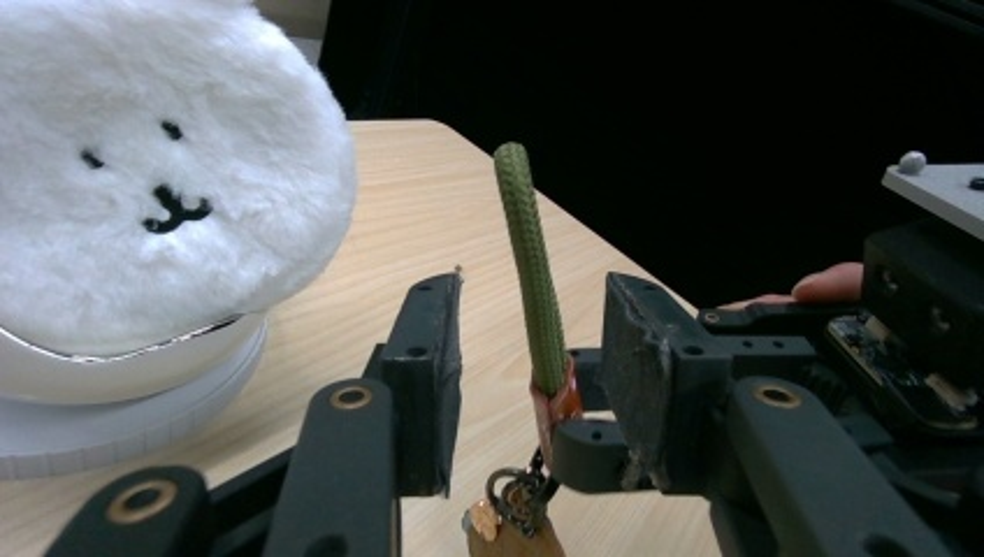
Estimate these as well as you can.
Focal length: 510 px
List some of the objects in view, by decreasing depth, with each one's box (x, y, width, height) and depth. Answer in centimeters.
- white round stand: [0, 323, 267, 157], 19.3 cm
- white plush toy: [0, 0, 357, 357], 18.1 cm

